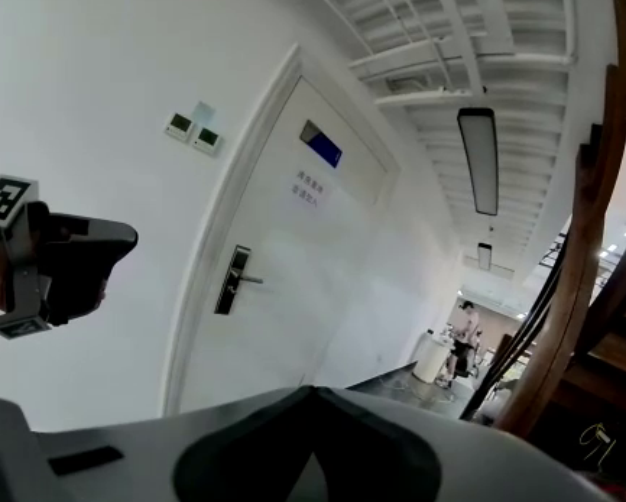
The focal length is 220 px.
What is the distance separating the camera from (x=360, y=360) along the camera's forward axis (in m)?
1.998

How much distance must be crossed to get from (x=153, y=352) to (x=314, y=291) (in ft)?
3.030

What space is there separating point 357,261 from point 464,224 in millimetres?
2287

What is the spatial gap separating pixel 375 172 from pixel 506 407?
5.165 feet

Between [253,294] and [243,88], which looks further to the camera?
[253,294]

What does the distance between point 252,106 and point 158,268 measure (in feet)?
2.462

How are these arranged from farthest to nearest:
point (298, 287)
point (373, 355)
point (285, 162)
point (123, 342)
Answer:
point (373, 355) > point (298, 287) > point (285, 162) > point (123, 342)

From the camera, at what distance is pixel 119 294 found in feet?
2.132

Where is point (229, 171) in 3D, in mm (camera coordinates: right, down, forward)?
(-330, -320, 828)

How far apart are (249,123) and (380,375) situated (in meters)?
3.134

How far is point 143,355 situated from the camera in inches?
28.90

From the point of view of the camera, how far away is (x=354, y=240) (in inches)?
57.83

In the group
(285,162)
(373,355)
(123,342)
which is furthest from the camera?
(373,355)

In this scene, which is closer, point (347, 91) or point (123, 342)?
point (123, 342)

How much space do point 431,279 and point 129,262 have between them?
3.168m

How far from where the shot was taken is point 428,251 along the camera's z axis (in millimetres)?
2439

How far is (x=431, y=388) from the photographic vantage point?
2.702 m

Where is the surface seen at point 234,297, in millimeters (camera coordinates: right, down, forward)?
(-376, 215, 992)

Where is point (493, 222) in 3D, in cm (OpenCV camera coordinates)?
(226.1, -43.8, 227.5)

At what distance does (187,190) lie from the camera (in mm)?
760

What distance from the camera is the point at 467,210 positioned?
2406 mm

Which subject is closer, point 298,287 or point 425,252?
point 298,287

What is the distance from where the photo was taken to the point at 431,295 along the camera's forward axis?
2.992 meters
